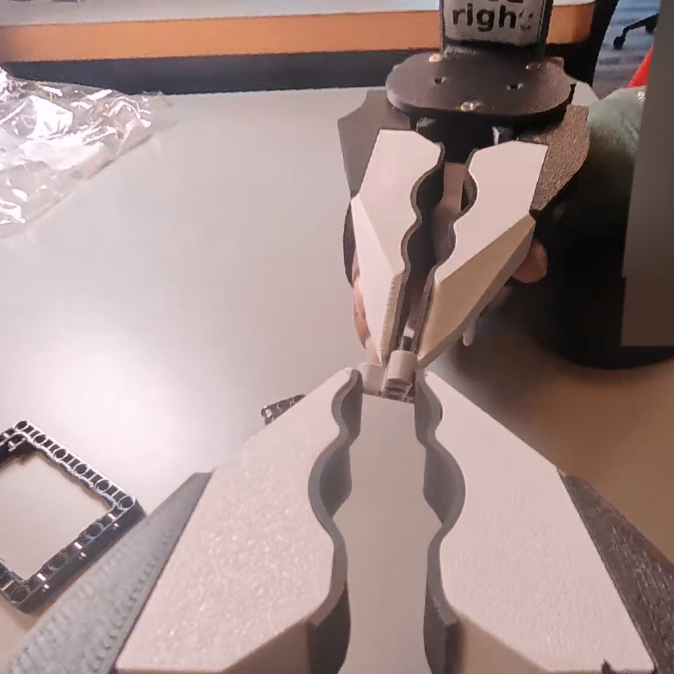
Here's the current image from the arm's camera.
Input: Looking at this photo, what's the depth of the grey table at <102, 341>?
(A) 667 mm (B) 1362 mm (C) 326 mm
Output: (C) 326 mm
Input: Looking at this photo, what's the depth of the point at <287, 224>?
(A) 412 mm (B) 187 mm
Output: (A) 412 mm
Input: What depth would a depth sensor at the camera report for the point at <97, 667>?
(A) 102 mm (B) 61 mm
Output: (B) 61 mm
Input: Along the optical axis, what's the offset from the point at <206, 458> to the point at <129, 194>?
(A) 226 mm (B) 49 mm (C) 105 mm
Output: (A) 226 mm
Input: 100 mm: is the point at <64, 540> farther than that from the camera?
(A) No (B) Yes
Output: (B) Yes
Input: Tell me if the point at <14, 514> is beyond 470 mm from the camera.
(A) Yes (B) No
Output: (B) No
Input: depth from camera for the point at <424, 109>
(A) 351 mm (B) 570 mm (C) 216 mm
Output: (C) 216 mm
